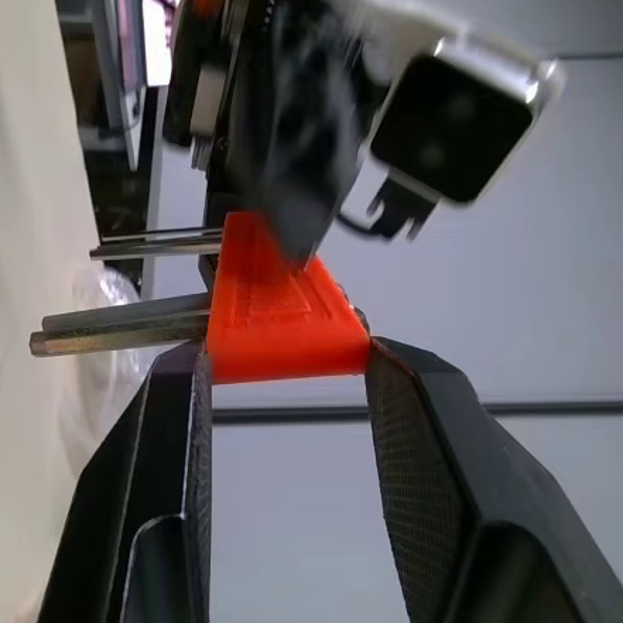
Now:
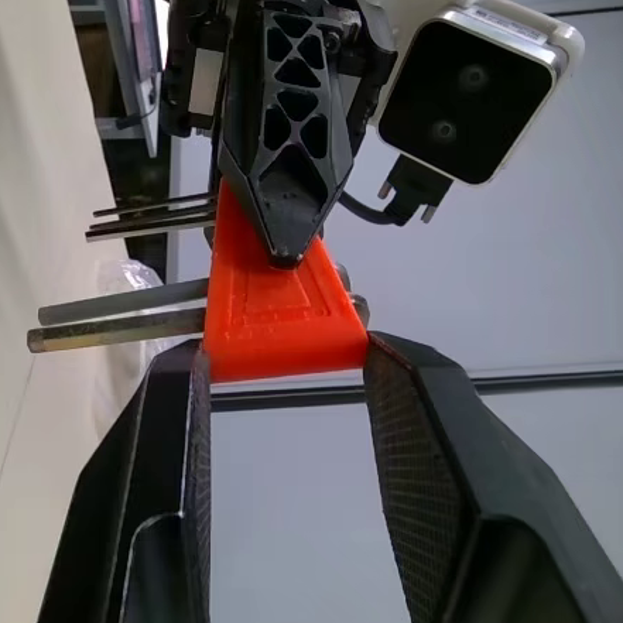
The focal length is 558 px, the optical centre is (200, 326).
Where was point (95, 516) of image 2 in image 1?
on the gripper
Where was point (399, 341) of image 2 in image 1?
on the gripper
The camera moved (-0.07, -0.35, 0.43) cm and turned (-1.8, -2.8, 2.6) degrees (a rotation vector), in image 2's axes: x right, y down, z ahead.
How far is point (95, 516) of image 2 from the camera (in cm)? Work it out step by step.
Match in image 1: it moves with the camera, so can't triangulate
Depth by eye ≈ 6.2 cm
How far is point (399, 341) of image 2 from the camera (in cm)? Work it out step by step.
Match in image 1: it moves with the camera, so can't triangulate
Depth by eye ≈ 8.9 cm
